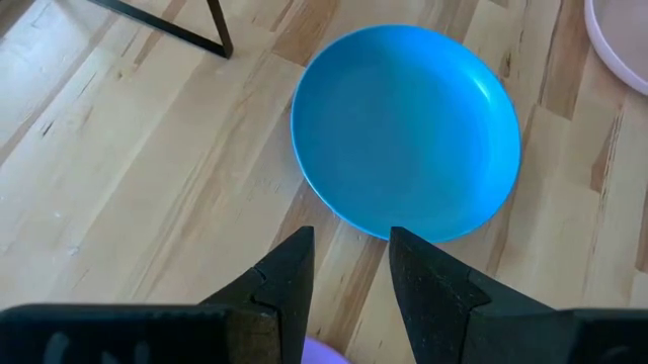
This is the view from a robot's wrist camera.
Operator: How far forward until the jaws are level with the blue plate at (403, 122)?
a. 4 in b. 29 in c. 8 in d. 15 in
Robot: c. 8 in
